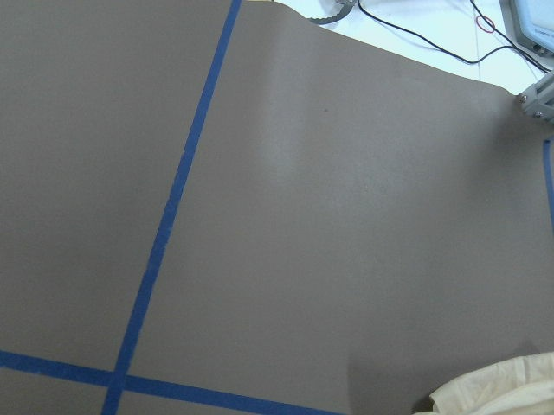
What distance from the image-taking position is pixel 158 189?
1.099 ft

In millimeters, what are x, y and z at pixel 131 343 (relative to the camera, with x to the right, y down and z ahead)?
(-103, 95, 284)

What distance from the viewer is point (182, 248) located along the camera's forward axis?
1.051ft

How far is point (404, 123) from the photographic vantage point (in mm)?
439

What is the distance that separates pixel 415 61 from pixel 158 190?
1.123ft

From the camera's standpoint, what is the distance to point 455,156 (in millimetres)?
439

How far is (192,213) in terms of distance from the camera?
0.334 meters

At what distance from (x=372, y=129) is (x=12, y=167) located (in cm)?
32.9

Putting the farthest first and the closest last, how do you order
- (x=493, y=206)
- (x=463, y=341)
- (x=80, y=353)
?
(x=493, y=206), (x=463, y=341), (x=80, y=353)

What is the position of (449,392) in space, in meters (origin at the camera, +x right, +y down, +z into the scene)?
(0.135, 0.144, 0.315)

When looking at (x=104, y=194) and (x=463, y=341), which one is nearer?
(x=104, y=194)

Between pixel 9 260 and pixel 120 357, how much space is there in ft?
0.345

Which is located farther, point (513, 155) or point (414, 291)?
point (513, 155)

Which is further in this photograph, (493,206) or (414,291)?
(493,206)

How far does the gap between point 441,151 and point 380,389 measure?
256mm

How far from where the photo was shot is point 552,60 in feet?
2.436

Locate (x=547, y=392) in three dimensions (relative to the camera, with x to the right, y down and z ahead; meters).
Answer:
(0.227, 0.154, 0.336)

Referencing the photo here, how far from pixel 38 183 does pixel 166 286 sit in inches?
5.04

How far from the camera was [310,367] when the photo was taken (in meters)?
0.309

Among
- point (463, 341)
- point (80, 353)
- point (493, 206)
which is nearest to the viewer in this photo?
point (80, 353)

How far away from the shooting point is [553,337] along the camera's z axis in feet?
1.221

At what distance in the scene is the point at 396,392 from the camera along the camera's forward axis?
31.7 cm

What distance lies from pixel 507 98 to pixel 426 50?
21.3cm
